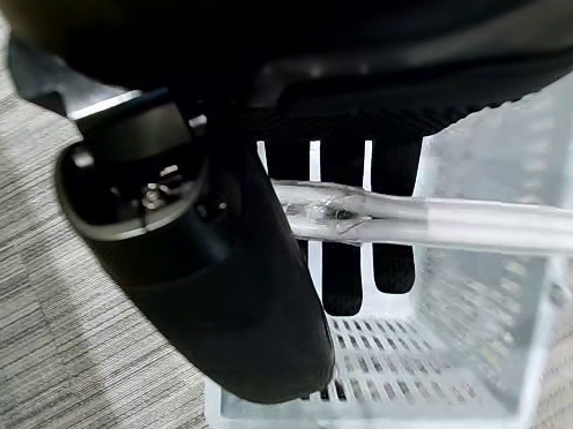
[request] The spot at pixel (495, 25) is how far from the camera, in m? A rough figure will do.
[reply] 0.05 m
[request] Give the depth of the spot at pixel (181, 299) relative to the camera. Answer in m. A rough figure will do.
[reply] 0.06 m
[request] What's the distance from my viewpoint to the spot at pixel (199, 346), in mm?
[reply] 65 mm
